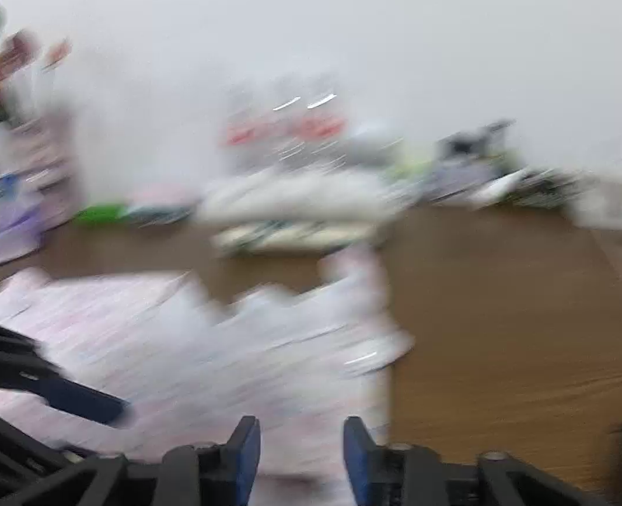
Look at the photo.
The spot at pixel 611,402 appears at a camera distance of 24.8 cm.
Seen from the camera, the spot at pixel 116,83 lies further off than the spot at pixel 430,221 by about 16.9 cm.
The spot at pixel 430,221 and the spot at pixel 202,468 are 59.3 cm apart.
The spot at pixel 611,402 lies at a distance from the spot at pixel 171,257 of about 52.2 cm.
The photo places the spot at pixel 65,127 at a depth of 82.8 cm.
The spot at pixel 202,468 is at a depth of 8.2 cm.
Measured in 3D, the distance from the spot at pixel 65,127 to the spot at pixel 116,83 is 15.7 cm.
